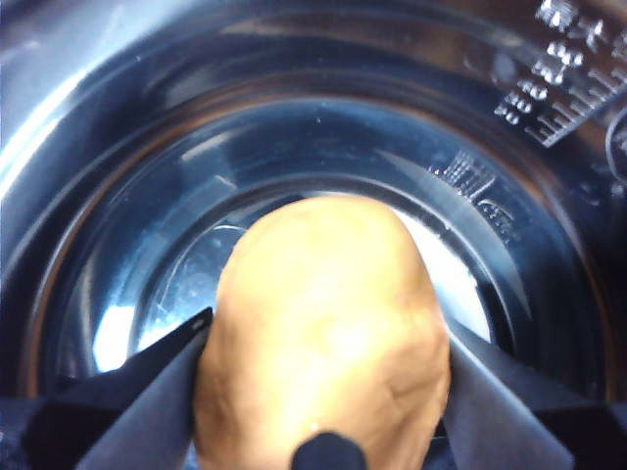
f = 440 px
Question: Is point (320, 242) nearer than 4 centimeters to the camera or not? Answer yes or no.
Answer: no

